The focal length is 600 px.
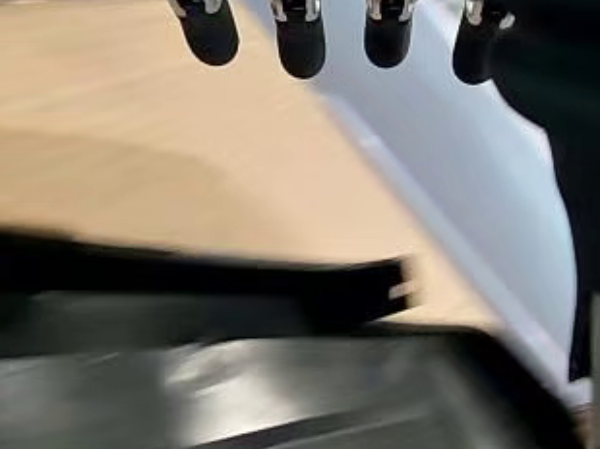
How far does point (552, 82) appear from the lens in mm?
66

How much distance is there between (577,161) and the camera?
7.0 cm

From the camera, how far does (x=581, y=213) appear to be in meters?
0.07

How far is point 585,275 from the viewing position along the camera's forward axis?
0.264ft

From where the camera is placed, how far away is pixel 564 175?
0.07 meters

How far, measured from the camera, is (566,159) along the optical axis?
0.233 feet

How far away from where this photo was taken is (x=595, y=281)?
79mm

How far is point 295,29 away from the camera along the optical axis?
190 millimetres
